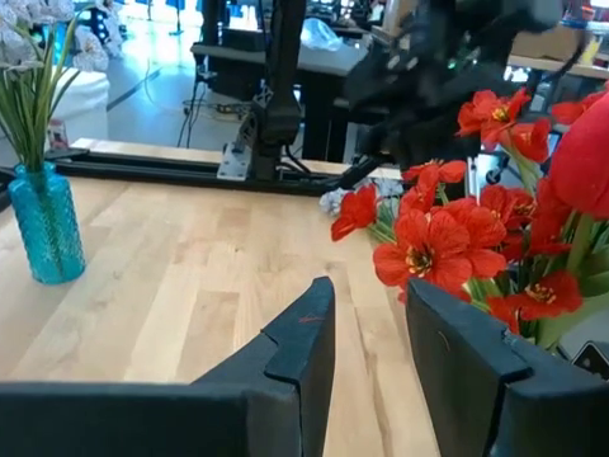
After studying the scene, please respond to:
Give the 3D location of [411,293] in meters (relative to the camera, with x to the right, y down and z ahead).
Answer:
(0.026, 0.016, 0.098)

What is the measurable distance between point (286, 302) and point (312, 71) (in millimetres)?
850

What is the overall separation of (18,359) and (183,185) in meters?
0.412

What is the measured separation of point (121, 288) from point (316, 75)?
877mm

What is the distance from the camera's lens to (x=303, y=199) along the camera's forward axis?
0.760 meters

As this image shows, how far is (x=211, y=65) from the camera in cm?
125.5

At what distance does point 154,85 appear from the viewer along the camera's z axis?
4.427m

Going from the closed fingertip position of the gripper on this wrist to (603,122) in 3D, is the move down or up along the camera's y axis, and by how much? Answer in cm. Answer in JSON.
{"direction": "up", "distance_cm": 5.7}

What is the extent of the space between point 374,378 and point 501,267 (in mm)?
301

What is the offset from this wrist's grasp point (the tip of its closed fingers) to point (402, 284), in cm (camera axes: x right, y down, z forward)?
(2.1, 0.2, 5.0)

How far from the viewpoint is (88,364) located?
40.1cm

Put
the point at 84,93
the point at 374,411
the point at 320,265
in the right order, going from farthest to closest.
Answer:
1. the point at 84,93
2. the point at 320,265
3. the point at 374,411

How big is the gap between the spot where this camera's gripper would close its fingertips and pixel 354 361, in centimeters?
34.7

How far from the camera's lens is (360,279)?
0.562 meters

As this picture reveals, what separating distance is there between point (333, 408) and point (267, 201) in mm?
430

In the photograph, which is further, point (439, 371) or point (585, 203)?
point (585, 203)

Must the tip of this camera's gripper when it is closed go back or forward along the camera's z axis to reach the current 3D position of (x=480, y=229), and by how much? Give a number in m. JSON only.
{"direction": "forward", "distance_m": 0.043}

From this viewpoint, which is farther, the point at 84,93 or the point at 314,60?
the point at 84,93

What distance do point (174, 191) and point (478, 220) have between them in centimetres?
65.7

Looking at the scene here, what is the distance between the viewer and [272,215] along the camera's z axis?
2.279 feet

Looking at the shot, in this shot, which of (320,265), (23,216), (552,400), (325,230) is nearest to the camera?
(552,400)

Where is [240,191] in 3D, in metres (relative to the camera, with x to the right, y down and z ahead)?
(-0.116, -0.068, 0.764)

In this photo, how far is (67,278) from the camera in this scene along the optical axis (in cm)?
50.1

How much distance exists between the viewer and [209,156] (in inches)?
33.82

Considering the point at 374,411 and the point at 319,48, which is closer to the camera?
the point at 374,411

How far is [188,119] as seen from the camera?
11.693 ft

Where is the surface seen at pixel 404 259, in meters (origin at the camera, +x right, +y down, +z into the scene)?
(0.039, 0.012, 0.156)
